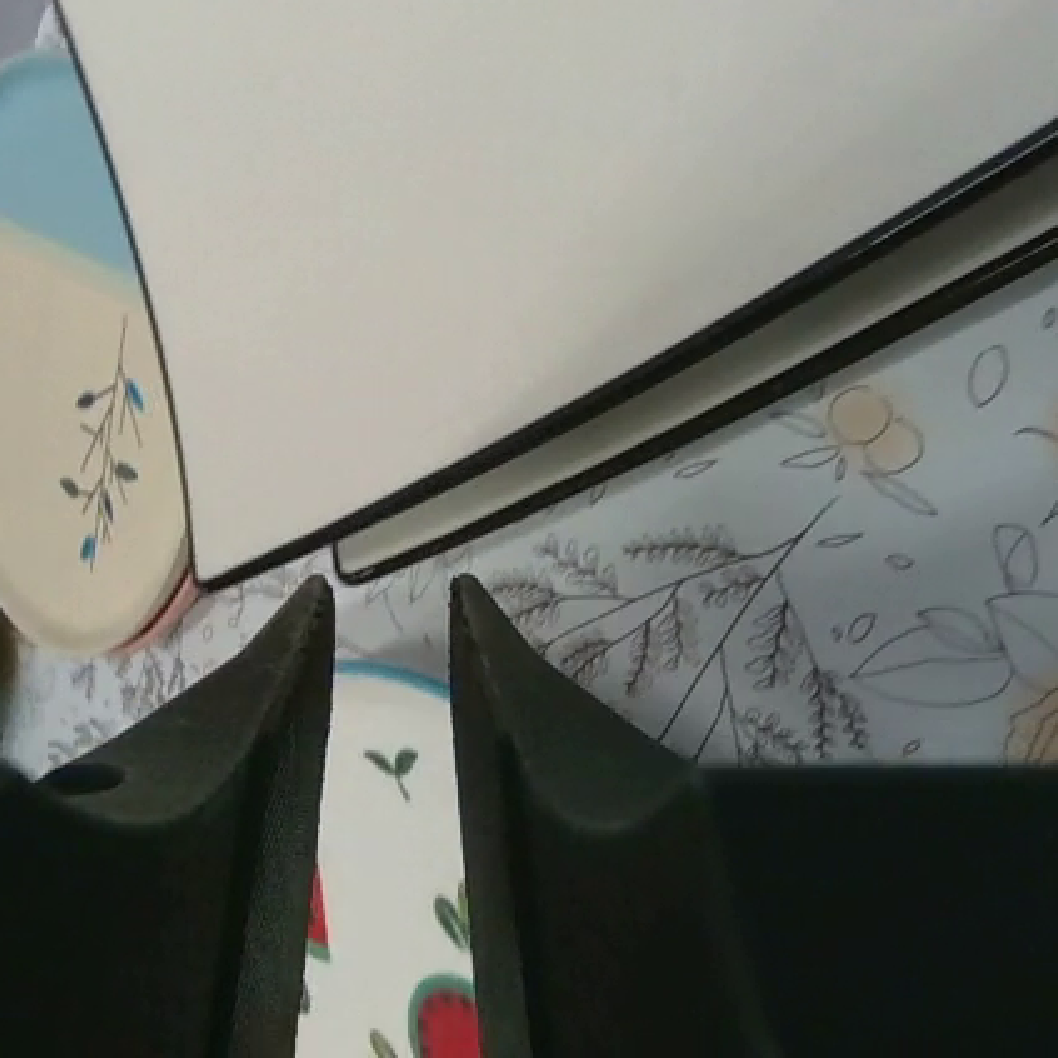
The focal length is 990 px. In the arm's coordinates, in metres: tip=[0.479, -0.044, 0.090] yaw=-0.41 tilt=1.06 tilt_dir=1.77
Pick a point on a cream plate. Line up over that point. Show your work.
Cream plate: at (388, 984)
Where the gripper would land: (654, 542)
Error right in the picture ≈ -0.065 m
Error up in the picture ≈ -0.117 m
Picture right, in the arm's axes = (cos(yaw), sin(yaw)) = (cos(-0.41), sin(-0.41)) = (0.917, -0.399)
Picture up, in the arm's axes = (-sin(yaw), cos(yaw)) = (0.399, 0.917)
Move = error right · picture right + error up · picture up = -0.065 · (0.917, -0.399) + (-0.117) · (0.399, 0.917) = (-0.106, -0.081) m
Target = tip + move = (0.479, -0.044) + (-0.106, -0.081) = (0.373, -0.125) m
Distance to move = √((-0.106)² + (-0.081)²) = 0.133 m
Already lined up (within 0.02 m)? 0.133 ≥ 0.02, so no
